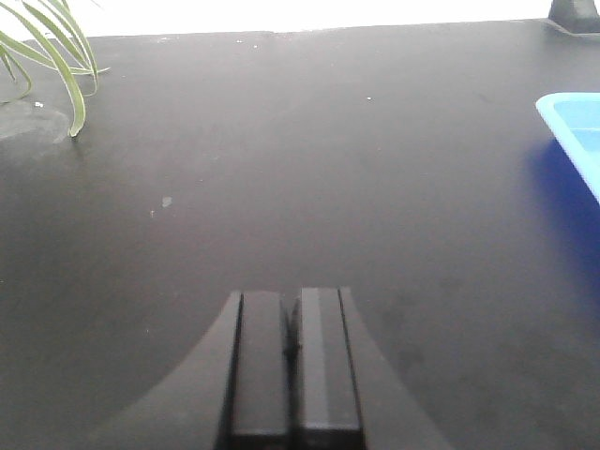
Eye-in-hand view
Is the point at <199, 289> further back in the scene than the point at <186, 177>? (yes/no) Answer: no
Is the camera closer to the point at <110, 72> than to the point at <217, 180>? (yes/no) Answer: no
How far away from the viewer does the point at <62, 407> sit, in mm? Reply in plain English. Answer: Relative to the camera, the point at <62, 407> sits at a depth of 246 mm.
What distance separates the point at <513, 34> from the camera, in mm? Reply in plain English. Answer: The point at <513, 34> is at a depth of 697 mm.
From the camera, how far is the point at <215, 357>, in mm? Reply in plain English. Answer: The depth at the point at <215, 357> is 88 mm.
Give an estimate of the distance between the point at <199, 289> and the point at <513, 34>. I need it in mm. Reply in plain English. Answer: The direct distance between the point at <199, 289> and the point at <513, 34> works out to 634 mm.
